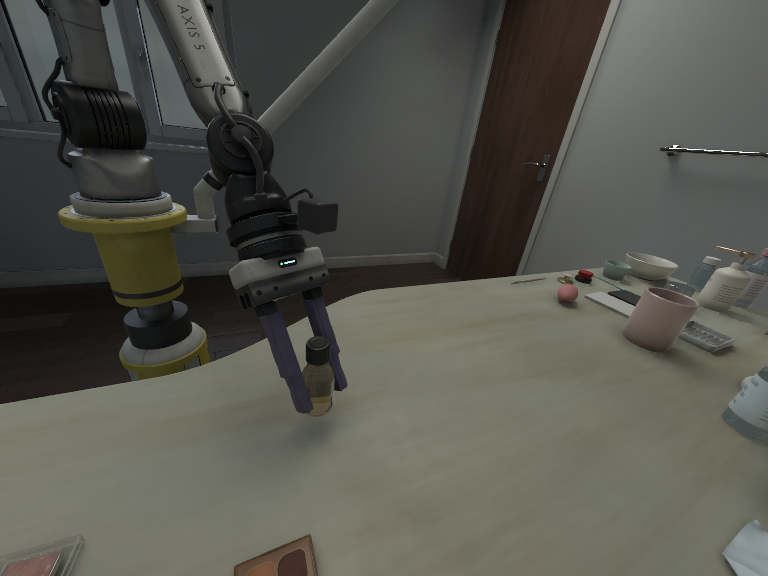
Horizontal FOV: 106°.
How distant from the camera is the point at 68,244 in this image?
1.78 m

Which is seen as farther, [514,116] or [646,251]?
[514,116]

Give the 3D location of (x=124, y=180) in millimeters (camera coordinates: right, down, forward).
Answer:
(-422, -175, 469)

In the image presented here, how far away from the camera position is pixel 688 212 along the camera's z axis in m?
1.23

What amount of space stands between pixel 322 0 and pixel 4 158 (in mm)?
1950

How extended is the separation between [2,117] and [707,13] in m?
3.27

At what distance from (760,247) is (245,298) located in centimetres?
171.4

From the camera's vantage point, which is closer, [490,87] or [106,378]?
[106,378]

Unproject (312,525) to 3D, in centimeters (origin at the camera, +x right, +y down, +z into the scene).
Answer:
(-5.7, 18.8, 22.9)

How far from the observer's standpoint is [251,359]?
384mm

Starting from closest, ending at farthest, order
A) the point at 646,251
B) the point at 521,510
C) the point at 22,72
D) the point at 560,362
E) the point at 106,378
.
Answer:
the point at 521,510 < the point at 560,362 < the point at 106,378 < the point at 646,251 < the point at 22,72

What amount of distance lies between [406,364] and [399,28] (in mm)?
2423

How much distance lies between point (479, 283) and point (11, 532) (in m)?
0.72

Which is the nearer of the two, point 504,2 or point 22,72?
point 22,72

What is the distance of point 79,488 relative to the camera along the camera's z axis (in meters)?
0.23

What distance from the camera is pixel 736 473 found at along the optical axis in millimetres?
313

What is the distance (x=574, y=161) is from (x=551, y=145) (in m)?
0.20

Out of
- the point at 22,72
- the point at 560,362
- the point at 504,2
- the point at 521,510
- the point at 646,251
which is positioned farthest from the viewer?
the point at 504,2

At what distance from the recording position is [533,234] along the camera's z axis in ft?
6.21

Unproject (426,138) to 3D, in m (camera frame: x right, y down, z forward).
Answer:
(0.350, -1.230, 2.373)

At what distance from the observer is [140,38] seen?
1561 mm

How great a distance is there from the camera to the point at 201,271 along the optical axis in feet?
7.02

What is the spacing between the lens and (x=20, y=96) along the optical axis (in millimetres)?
1496
